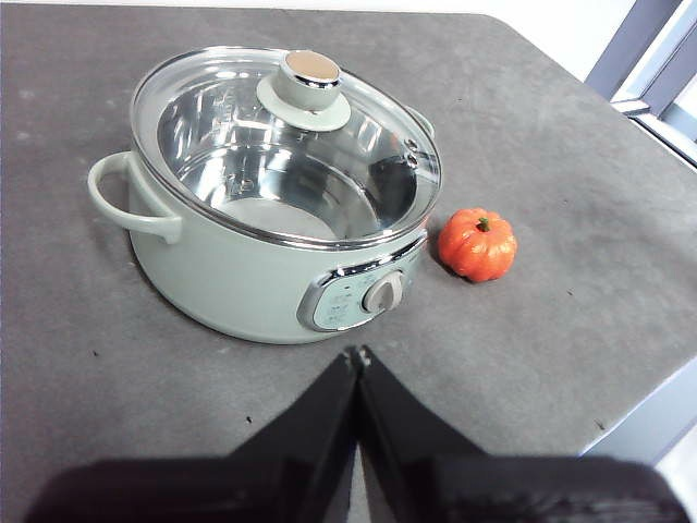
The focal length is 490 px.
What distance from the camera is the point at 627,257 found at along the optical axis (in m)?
0.655

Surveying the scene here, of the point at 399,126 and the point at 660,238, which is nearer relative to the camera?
the point at 399,126

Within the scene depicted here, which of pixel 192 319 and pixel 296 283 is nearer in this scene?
pixel 296 283

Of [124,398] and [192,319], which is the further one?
[192,319]

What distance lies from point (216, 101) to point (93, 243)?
0.164m

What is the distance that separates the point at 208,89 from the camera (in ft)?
1.369

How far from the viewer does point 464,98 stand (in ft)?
2.728

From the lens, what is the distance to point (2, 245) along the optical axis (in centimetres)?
40.7

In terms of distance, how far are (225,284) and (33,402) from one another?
151 millimetres

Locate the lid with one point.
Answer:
(285, 145)

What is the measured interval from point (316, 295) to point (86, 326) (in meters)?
0.186

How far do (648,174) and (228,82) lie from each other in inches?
28.48

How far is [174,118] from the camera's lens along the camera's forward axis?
388 millimetres

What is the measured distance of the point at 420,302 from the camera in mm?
500

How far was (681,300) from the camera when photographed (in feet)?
2.058

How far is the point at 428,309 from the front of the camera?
0.496 m

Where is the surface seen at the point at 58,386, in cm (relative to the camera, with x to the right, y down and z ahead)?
(-20.9, 8.7, 34.8)

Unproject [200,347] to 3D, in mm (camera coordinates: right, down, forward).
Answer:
(-125, 68, 399)
